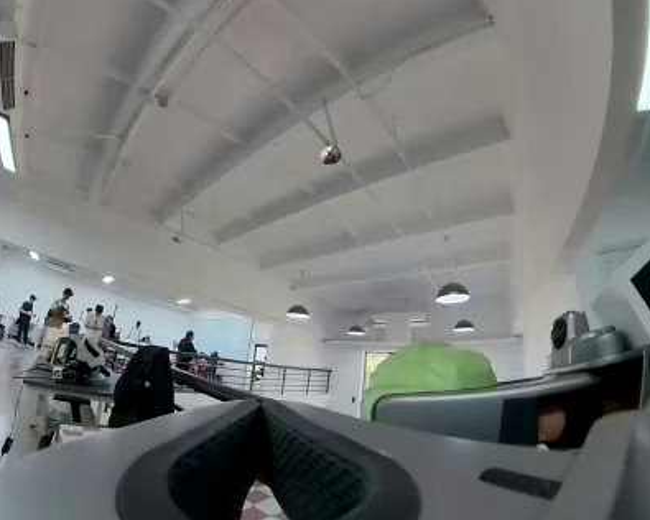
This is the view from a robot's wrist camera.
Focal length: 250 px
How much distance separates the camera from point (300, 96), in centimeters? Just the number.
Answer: 243.5
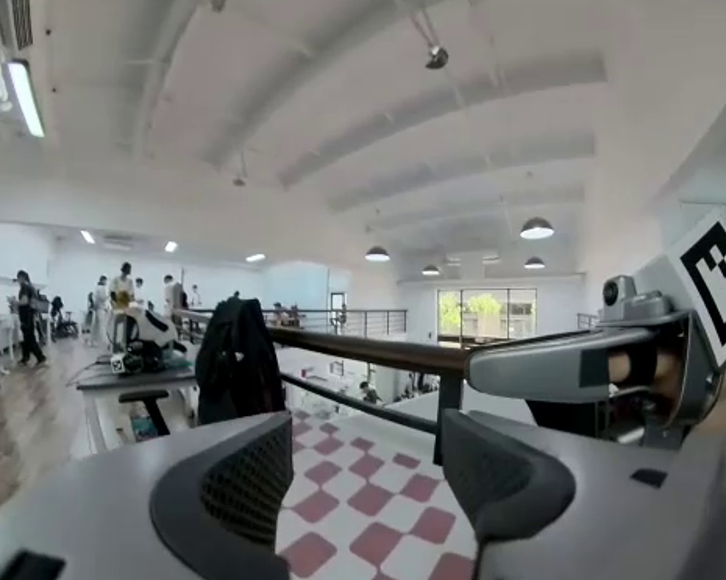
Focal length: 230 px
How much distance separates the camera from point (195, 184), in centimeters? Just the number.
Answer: 358.9
